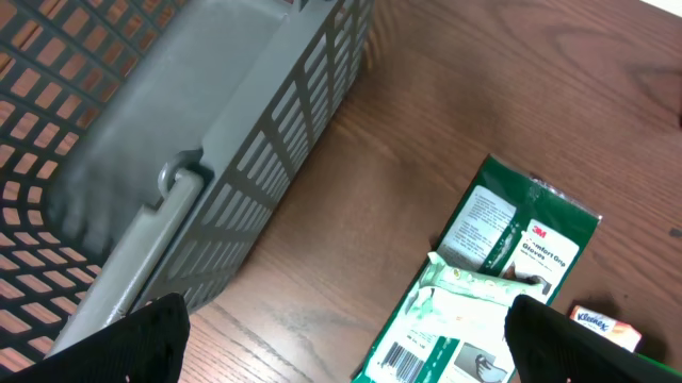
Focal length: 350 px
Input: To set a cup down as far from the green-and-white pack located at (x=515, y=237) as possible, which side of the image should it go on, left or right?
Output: left
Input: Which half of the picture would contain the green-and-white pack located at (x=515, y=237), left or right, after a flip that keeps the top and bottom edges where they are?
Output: left
